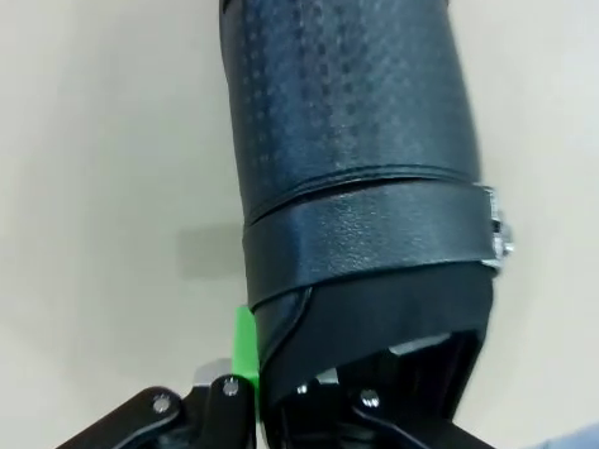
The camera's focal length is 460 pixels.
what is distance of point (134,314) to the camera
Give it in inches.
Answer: 9.5 inches
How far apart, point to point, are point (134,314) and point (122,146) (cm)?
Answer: 9.5 centimeters
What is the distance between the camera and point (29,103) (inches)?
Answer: 7.7 inches
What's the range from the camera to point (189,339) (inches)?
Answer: 9.9 inches
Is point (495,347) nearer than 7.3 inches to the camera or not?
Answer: No
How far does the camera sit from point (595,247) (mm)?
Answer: 268 millimeters
